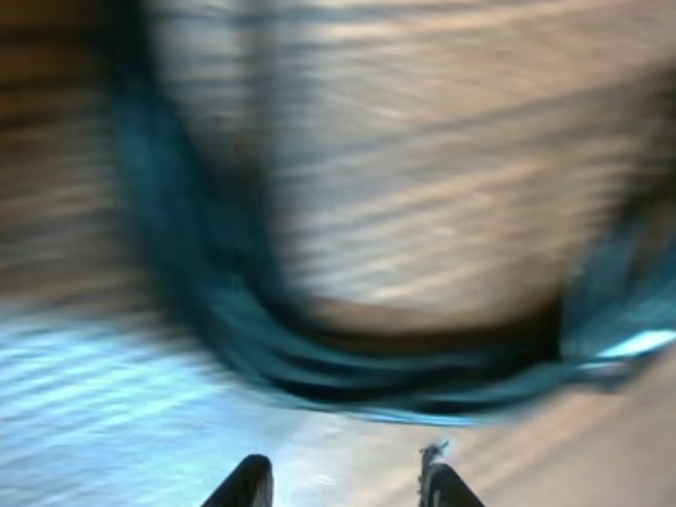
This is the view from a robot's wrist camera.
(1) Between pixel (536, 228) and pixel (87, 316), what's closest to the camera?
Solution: pixel (87, 316)
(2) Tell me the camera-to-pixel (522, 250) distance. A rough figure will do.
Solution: 13 centimeters
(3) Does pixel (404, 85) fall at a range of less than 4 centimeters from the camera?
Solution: no
